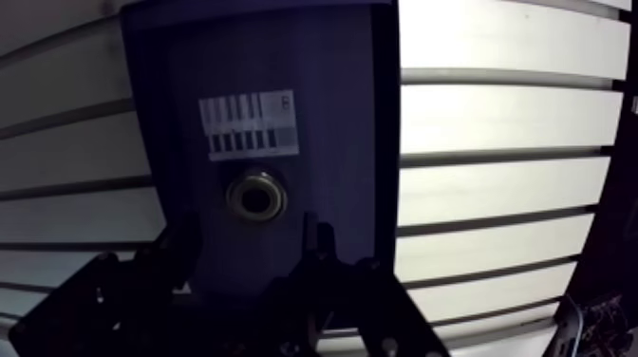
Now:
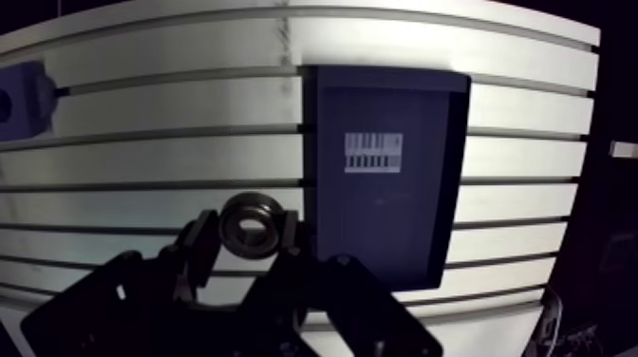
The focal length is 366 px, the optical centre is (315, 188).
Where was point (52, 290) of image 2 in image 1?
out of view
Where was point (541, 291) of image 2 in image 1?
[555, 304]
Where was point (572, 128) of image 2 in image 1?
[598, 69]
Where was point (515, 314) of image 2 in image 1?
[515, 340]
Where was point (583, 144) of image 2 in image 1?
[618, 96]
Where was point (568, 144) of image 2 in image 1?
[592, 96]
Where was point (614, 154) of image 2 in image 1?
[636, 110]
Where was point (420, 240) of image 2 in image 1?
[354, 255]
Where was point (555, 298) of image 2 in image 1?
[575, 311]
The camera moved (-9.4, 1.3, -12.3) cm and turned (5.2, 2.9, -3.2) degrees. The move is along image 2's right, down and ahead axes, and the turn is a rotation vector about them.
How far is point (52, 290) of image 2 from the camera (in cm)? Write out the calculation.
In image 1: out of view, so can't triangulate
Depth ~ 37.1 cm
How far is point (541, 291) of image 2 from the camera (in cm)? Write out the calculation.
In image 1: (555, 304)
Lens distortion: too large to triangulate
Depth ~ 40.2 cm
